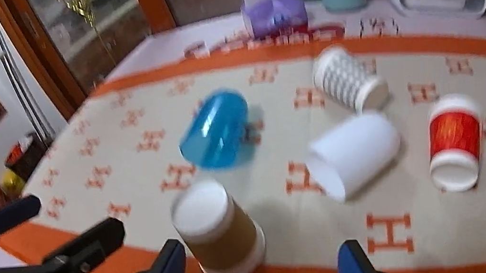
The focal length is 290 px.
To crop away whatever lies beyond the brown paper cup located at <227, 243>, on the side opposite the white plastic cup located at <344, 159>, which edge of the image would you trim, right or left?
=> left
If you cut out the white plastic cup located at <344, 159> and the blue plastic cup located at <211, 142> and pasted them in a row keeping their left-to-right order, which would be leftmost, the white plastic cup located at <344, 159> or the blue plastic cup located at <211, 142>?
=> the blue plastic cup
